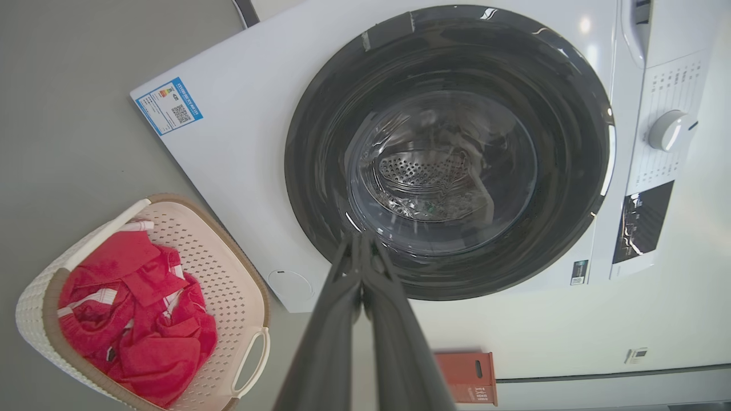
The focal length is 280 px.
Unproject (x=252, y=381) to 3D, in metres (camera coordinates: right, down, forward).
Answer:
(-0.179, 0.263, 0.439)

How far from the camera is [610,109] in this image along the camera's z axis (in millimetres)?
378

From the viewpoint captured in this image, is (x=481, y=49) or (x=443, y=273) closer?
(x=481, y=49)

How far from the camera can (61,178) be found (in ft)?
1.264

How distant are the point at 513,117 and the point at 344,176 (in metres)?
0.279

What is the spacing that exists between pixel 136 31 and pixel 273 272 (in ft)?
1.889

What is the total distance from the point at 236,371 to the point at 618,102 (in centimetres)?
72.3

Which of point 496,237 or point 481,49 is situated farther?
point 496,237

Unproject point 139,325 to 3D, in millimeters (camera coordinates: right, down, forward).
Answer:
(-336, 162, 405)

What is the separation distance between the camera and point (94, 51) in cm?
44.9

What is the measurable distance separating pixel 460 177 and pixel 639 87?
0.920 ft

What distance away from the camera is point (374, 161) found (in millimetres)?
518

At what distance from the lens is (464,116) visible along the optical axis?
17.13 inches

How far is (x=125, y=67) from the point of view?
49.6 cm

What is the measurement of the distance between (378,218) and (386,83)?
26.4cm

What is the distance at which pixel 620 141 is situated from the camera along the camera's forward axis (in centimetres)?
42.9

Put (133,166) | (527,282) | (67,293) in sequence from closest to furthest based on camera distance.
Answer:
(67,293) → (133,166) → (527,282)

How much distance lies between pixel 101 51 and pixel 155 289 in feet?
1.390

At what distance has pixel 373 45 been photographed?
35.7cm

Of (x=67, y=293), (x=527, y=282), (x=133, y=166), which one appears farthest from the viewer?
(x=527, y=282)

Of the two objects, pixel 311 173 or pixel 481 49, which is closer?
pixel 481 49

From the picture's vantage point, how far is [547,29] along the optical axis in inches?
13.03

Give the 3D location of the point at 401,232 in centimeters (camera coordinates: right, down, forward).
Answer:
(7.7, 3.2, 58.8)
